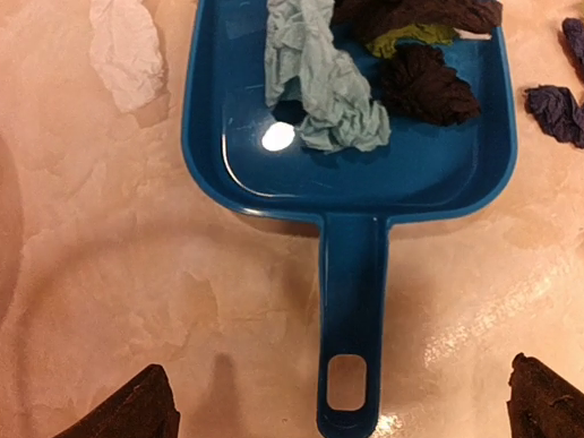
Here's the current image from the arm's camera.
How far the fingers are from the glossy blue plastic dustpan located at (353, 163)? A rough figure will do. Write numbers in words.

Three inches

